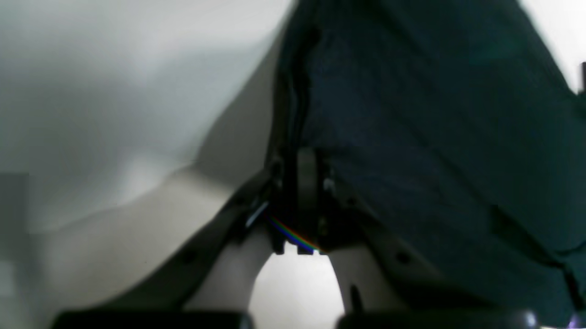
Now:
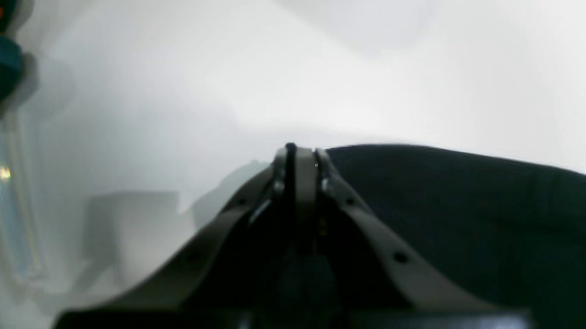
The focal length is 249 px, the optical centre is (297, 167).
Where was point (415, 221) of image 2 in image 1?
[445, 46]
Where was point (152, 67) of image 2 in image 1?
out of view
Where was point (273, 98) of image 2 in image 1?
out of view
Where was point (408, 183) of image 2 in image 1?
[448, 16]
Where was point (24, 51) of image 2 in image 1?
out of view
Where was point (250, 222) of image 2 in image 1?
on the gripper
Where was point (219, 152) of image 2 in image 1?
out of view
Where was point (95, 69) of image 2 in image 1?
out of view
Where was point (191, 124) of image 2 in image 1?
out of view
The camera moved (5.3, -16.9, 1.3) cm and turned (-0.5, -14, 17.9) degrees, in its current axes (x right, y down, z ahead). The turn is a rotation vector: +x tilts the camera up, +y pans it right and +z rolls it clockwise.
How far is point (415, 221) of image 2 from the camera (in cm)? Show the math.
Match in image 1: (445, 46)
Lens distortion: small
Corrected for the turn = (445, 46) rotated by (0.5, 14, -17.9) degrees = (485, -37)
Parallax in y = -37 - 221 = -258 px
Pixels from centre = -37 - 167 = -204 px
Depth = (focal length × move down - pixels from centre × move ahead) / parallax = (249 × (-16.9) - (-204) × 1.3) / (-258) = (-4208.1 - (-265.2)) / (-258) = -3942.9 / (-258) = 15.3 cm
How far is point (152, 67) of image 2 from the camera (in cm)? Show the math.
Match in image 1: out of view, so can't triangulate
Depth ≈ 15.4 cm
